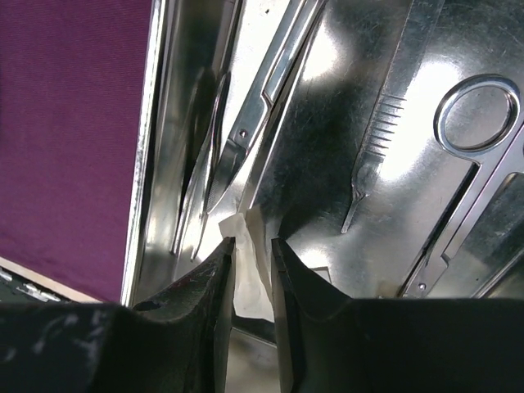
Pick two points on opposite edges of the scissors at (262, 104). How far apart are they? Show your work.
Physical size ~ 1.1 cm
Edge pixels: (247, 97), (272, 109)
Size in pixels = sqrt((272 - 247)**2 + (109 - 97)**2) = 28 px
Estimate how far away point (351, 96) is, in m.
0.118
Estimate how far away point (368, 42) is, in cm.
10.8
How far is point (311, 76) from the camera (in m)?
0.118
